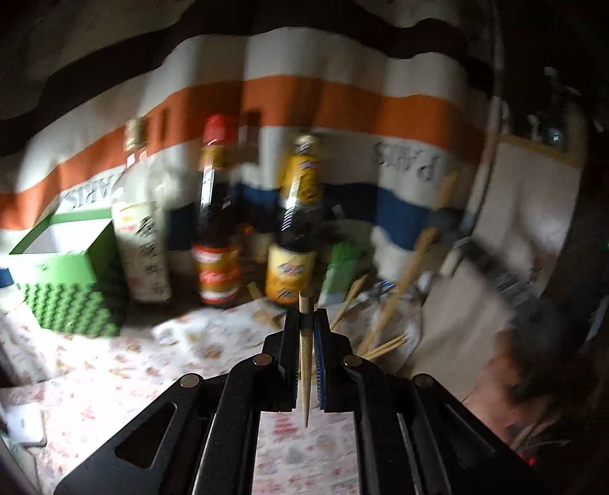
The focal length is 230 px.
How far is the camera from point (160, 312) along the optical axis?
0.278 m

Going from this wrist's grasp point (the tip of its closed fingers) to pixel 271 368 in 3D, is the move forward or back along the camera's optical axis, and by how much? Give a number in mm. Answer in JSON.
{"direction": "back", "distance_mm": 55}

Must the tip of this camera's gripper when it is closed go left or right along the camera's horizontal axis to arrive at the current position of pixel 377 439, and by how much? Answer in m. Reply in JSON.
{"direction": "right", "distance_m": 0.019}

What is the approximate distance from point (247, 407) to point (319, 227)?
0.851 ft

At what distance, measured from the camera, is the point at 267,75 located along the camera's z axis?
20.8 cm

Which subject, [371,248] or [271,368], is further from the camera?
[371,248]

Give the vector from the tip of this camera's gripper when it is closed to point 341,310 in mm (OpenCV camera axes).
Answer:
(61, 53, 223)

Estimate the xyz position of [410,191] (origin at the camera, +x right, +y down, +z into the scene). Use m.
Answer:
(0.133, -0.077, 0.260)

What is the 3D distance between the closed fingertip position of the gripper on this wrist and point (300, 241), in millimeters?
169

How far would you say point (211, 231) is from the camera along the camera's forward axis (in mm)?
262

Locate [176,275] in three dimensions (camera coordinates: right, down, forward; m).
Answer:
(-0.185, 0.031, 0.305)

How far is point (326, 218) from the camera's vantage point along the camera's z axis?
353mm

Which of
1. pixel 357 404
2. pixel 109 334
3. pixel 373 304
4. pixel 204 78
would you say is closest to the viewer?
pixel 357 404

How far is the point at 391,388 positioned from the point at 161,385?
0.410m

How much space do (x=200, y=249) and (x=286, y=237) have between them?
0.109 meters

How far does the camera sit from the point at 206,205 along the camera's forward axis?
24.9 cm

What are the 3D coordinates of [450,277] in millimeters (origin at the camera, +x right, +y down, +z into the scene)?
(255, 39, 347)

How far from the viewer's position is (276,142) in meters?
0.246

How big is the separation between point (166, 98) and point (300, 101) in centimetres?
15.6

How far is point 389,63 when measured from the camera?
232 millimetres

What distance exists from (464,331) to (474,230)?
17.4 centimetres

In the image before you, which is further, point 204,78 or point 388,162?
point 388,162

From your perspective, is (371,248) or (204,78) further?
(371,248)

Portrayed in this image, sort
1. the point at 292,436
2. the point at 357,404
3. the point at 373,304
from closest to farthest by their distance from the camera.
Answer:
the point at 357,404 < the point at 292,436 < the point at 373,304

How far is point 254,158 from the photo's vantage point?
10.54 inches

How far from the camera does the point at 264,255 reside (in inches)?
13.05

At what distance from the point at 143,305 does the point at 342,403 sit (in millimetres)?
320
